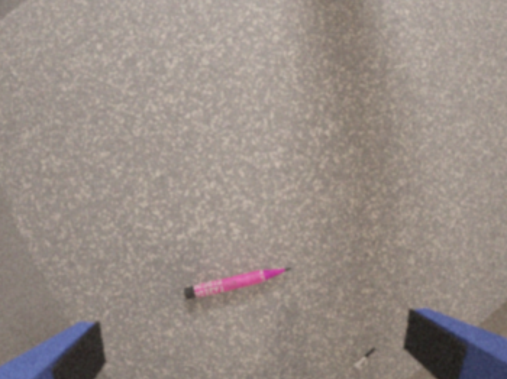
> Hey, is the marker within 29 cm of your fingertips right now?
Yes
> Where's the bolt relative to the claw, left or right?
Right
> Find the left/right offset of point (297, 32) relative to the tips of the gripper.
6.8 cm right
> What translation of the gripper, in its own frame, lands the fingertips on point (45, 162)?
22.0 cm left; 8.5 cm up; 22.8 cm forward
